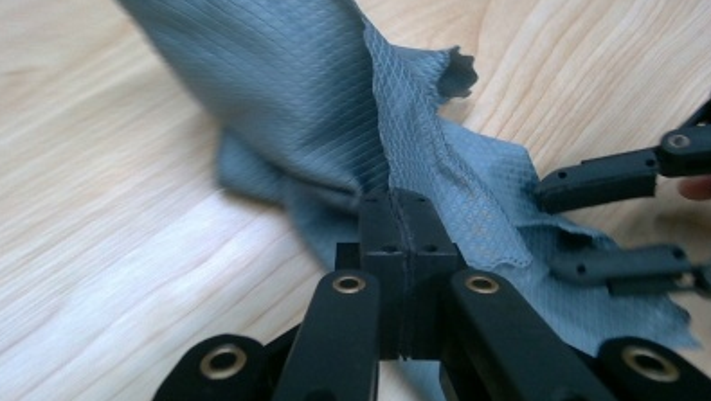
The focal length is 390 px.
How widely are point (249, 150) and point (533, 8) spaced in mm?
184

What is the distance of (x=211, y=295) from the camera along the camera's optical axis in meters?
0.133

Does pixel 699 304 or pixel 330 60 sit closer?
pixel 330 60

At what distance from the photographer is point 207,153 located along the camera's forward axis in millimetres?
155

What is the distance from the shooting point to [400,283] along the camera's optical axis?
78 mm

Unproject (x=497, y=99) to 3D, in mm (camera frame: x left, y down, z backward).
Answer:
(-69, -49, -189)

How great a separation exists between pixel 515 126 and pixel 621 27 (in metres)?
0.112

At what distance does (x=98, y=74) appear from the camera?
6.41 inches

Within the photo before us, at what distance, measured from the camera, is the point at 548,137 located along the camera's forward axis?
183 millimetres

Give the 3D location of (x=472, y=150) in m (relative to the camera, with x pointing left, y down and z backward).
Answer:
(-0.045, -0.020, -0.152)

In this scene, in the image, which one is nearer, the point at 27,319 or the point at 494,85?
the point at 27,319

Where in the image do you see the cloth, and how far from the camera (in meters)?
(287, 83), 0.129 meters

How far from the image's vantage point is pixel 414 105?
0.115m

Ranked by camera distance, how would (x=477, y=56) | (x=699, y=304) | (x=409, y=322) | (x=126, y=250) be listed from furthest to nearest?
1. (x=477, y=56)
2. (x=699, y=304)
3. (x=126, y=250)
4. (x=409, y=322)

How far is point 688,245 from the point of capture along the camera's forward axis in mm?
170

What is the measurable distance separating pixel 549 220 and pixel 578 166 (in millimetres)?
22

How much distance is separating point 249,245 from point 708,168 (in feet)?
0.531

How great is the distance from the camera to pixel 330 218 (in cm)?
13.9
